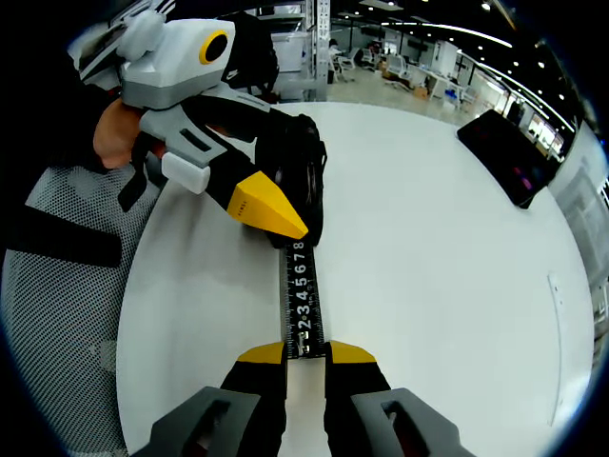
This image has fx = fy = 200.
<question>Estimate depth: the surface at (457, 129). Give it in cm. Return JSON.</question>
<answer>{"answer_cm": 33.6}</answer>
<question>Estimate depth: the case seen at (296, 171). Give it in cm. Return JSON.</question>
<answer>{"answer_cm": 13.7}</answer>
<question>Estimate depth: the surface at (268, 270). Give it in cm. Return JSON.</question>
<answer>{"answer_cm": 16.1}</answer>
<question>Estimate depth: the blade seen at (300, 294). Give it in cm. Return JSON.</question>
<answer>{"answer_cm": 12.1}</answer>
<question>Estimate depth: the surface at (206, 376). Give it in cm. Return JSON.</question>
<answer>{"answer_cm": 11.3}</answer>
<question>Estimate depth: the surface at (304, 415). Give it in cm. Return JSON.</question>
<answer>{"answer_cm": 10.1}</answer>
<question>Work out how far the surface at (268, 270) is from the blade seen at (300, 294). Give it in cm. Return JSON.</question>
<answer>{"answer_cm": 4.9}</answer>
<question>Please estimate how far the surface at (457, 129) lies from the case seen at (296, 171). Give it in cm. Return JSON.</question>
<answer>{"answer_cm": 48.5}</answer>
